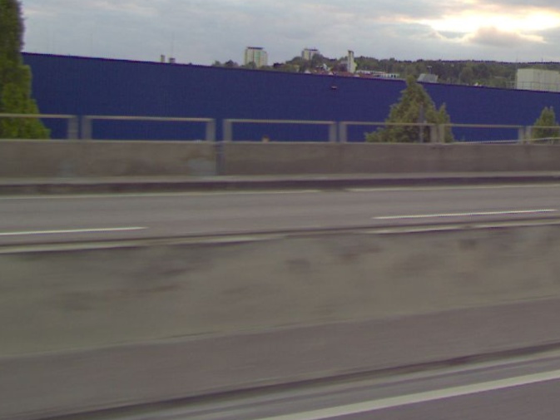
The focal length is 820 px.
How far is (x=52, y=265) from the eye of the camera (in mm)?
5072

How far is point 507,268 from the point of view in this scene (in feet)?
20.3

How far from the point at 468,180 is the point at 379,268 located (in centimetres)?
1092

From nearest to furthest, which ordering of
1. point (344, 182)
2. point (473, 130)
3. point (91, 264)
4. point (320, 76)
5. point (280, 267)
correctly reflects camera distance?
point (91, 264)
point (280, 267)
point (344, 182)
point (320, 76)
point (473, 130)

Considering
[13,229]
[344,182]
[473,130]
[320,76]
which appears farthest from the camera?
[473,130]

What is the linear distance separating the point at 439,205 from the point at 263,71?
45.3m

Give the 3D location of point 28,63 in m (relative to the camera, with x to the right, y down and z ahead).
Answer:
(-14.28, -8.27, 50.47)

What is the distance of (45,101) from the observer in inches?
2013

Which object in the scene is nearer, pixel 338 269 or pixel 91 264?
pixel 91 264

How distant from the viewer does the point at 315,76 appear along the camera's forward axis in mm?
58491

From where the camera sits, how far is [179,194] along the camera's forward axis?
1406 cm

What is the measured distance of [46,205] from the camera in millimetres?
12153

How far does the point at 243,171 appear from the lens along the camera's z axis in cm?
1520

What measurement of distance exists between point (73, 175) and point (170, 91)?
40.7 m

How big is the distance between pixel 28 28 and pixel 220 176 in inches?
1384

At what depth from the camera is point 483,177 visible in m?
16.3

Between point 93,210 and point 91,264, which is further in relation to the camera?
point 93,210

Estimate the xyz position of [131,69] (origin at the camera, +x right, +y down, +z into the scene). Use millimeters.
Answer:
(-9036, -8459, 52945)

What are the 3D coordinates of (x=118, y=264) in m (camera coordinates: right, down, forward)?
(-0.92, 0.30, 5.16)

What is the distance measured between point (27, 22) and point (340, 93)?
2190cm

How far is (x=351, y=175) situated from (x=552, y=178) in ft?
15.2

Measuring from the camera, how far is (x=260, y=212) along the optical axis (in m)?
11.5
